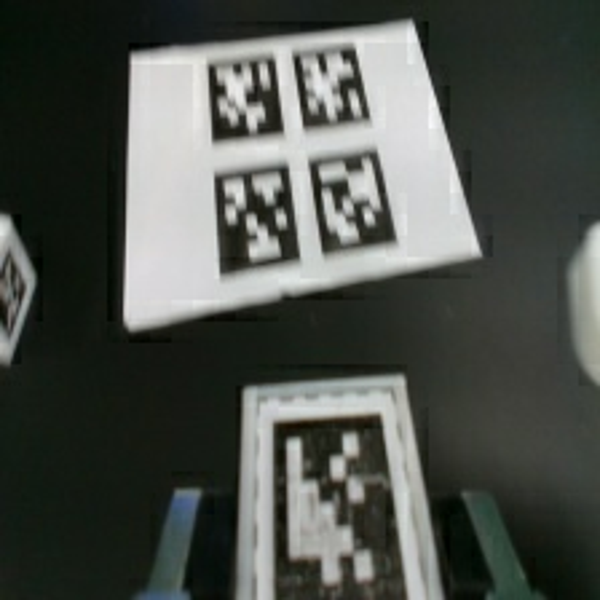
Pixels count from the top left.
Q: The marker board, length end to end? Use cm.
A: 21.1 cm
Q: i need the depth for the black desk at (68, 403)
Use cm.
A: 21.3 cm
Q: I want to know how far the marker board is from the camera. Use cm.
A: 27.4 cm
